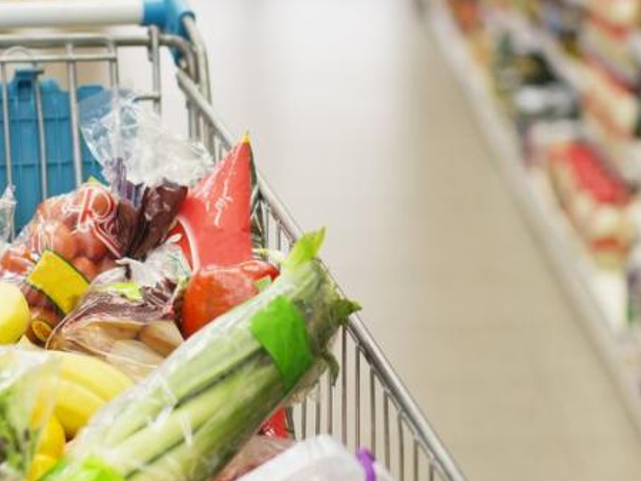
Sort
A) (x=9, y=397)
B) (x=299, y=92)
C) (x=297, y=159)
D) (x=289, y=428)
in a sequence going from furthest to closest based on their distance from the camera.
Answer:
(x=299, y=92)
(x=297, y=159)
(x=289, y=428)
(x=9, y=397)

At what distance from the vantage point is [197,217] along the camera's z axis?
1973 mm

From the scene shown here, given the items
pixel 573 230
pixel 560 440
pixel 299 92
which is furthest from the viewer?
pixel 299 92

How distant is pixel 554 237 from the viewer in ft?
24.6

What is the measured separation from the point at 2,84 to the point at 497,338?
420 centimetres

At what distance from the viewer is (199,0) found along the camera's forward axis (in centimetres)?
1566

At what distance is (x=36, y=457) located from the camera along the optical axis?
1.71 m

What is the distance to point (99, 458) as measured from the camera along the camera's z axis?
5.26 feet

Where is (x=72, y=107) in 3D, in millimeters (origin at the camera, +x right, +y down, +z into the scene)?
(-274, -147, 2386)

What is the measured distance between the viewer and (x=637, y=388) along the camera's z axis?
18.3ft

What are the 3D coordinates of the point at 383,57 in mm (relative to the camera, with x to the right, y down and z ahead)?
(364, -1065, 12728)

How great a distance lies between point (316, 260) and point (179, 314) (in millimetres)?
212

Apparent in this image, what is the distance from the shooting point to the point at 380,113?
34.9 ft

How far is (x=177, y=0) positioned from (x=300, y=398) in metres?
0.83

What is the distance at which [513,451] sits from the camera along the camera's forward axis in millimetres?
5350

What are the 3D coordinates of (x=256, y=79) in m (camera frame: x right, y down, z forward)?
(-0.35, -0.87, 11.70)

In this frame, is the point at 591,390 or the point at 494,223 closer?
the point at 591,390

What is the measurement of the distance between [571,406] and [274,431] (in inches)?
155

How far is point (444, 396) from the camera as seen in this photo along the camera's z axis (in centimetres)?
584

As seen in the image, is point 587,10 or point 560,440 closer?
point 560,440

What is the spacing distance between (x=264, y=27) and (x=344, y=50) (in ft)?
3.69

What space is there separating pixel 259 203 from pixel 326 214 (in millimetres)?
5884

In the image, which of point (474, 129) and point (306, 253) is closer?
point (306, 253)
